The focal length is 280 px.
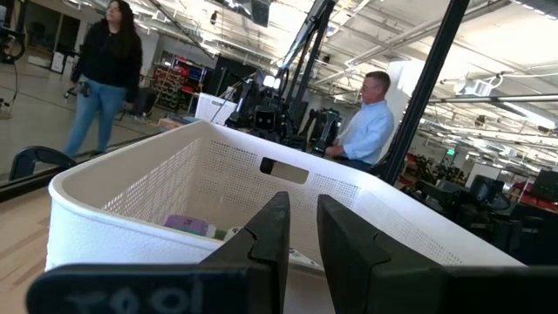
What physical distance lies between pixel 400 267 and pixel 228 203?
0.419 metres

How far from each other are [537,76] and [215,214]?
202.64 inches

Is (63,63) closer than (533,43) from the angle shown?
No

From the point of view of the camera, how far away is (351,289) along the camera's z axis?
0.070m

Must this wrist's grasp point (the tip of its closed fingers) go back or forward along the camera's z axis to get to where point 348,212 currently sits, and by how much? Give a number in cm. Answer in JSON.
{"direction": "back", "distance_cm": 2.2}

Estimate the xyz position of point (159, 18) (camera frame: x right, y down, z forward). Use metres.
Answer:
(-2.091, -2.433, 4.839)

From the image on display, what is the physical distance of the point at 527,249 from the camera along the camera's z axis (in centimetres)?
105.7

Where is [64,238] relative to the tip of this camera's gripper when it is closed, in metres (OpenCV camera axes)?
(-0.101, 0.014, 0.007)

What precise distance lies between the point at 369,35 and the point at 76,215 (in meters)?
5.135

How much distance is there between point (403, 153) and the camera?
77.0 cm

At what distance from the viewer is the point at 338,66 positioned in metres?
5.232

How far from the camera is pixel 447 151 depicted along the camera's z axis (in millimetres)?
4995

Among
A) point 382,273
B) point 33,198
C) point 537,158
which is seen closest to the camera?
point 382,273

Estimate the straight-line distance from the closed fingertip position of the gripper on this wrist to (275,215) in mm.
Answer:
28

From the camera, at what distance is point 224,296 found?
0.035 m

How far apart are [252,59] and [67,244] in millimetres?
5342

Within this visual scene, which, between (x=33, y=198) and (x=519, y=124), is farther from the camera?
(x=519, y=124)

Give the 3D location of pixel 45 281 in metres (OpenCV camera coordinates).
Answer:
(-0.029, 0.015, 0.034)

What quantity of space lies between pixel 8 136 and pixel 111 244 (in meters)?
3.395

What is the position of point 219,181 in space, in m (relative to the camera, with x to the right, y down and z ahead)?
(-0.099, 0.036, 0.452)

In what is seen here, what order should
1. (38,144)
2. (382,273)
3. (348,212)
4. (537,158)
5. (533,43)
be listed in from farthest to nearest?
1. (537,158)
2. (533,43)
3. (38,144)
4. (348,212)
5. (382,273)

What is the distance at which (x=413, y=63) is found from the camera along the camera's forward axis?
14.522 ft

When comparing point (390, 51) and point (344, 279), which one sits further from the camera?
point (390, 51)

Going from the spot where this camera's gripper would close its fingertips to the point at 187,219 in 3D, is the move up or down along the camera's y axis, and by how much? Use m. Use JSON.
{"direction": "down", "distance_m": 0.053}

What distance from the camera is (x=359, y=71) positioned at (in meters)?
5.188

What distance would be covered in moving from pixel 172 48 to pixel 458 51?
4593 mm

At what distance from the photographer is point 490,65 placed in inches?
163.35
